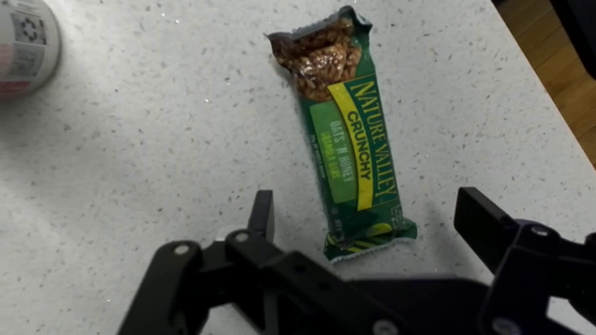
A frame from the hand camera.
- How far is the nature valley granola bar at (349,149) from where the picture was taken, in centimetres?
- 16.9 cm
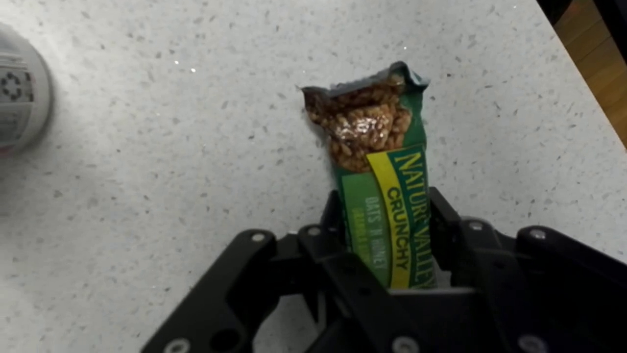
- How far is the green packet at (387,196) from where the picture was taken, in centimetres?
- 14.4 cm
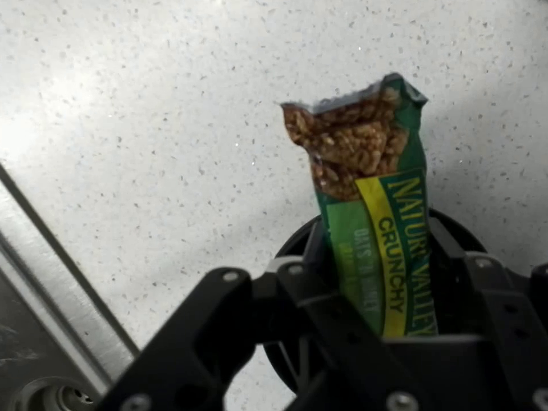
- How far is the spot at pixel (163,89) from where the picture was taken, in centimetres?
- 24.9 cm
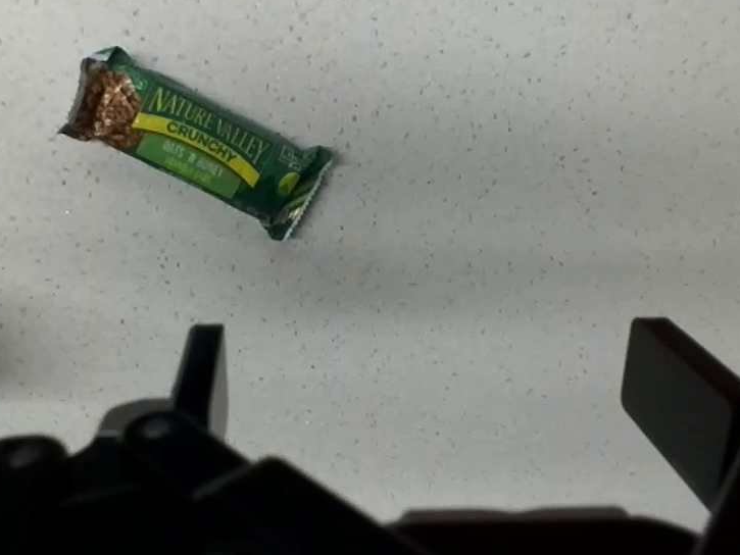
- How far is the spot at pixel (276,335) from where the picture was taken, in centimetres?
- 43.4 cm
